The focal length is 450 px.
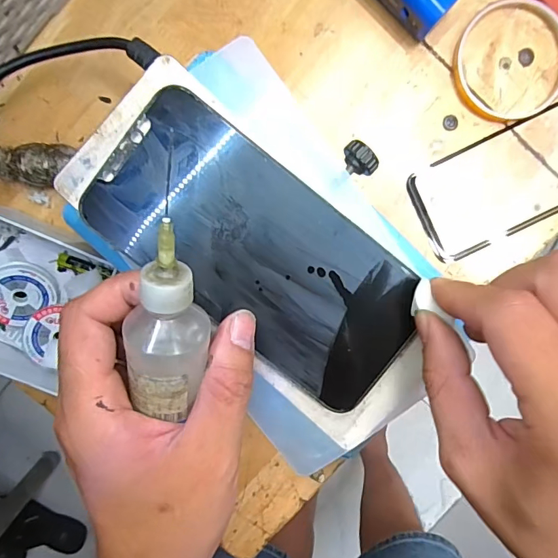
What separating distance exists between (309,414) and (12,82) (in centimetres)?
31.1

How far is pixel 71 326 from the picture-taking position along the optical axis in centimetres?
17.8

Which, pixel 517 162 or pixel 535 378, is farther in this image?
pixel 517 162

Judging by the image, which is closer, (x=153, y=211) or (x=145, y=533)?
(x=145, y=533)

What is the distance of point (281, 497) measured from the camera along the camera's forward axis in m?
0.363

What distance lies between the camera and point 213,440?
7.21 inches

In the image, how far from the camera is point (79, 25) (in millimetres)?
320

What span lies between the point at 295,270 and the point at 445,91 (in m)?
0.217

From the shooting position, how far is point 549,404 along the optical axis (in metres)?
0.135

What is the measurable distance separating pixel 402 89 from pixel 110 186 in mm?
234

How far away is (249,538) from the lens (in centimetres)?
36.4

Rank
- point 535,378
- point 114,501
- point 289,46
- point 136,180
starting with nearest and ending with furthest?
point 535,378
point 114,501
point 136,180
point 289,46

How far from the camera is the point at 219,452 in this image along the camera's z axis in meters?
0.182

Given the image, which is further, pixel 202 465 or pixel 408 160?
pixel 408 160

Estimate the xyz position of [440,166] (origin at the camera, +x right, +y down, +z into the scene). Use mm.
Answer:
(122, -85, 338)

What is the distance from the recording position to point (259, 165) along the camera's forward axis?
0.659 ft

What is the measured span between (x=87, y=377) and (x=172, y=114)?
116 millimetres

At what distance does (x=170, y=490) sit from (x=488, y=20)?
36.5cm

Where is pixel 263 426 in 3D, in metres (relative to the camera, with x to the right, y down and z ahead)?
(-0.008, 0.073, 0.220)

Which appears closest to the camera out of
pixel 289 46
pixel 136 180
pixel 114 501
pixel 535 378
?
pixel 535 378

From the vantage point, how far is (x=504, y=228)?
1.112 feet

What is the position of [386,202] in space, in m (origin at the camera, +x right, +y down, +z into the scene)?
(0.081, -0.058, 0.339)
